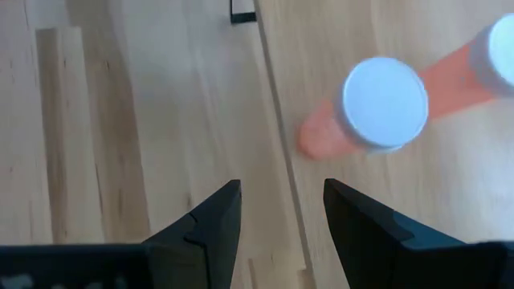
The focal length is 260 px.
A gripper closing on the white cap seen at x=382, y=103 needs an opening of about 25 millimetres.
From where the picture was taken, the white cap seen at x=382, y=103 is about 71 millimetres away.
